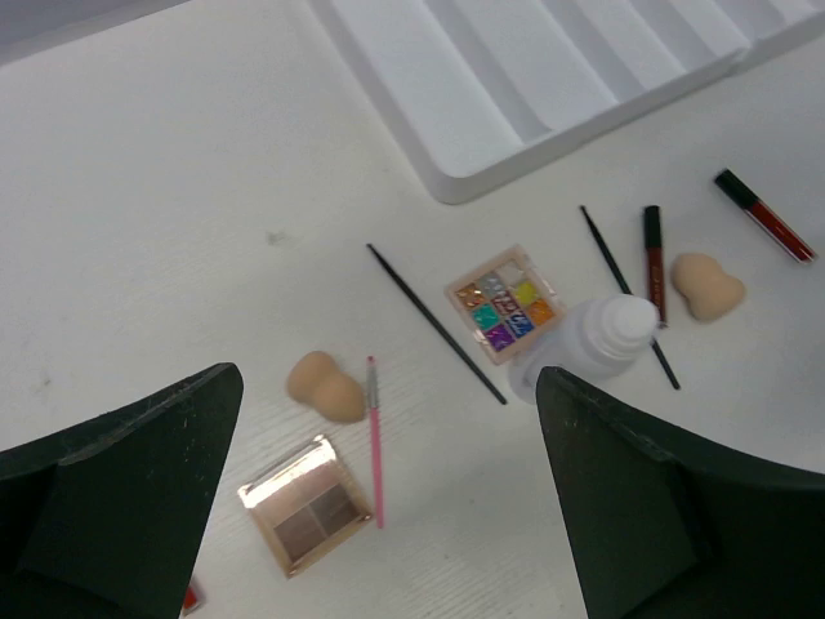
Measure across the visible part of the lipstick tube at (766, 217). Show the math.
True size: about 10.1 cm
Opposite edges: (720, 174), (812, 261)
Size in the image = sqrt((812 - 720)^2 + (261 - 174)^2) = 127 px
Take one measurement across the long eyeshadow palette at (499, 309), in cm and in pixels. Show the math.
True size: about 6.9 cm
Opposite edges: (472, 328), (542, 279)
Size in the image = sqrt((542 - 472)^2 + (328 - 279)^2) = 85 px
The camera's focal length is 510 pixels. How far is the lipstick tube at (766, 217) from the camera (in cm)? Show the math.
Distance from the camera = focal length * true size / size in the image = 510 * 10.1 / 127 = 40.6 cm
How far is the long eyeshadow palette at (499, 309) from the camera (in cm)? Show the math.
Distance from the camera = focal length * true size / size in the image = 510 * 6.9 / 85 = 41.4 cm
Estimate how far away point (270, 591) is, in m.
0.324
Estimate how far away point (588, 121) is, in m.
0.407
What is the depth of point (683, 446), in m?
0.085
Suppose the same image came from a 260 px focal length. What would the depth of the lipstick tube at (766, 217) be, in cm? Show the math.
Distance from the camera = focal length * true size / size in the image = 260 * 10.1 / 127 = 20.7 cm
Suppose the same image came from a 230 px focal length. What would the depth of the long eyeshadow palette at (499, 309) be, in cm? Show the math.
Distance from the camera = focal length * true size / size in the image = 230 * 6.9 / 85 = 18.7 cm
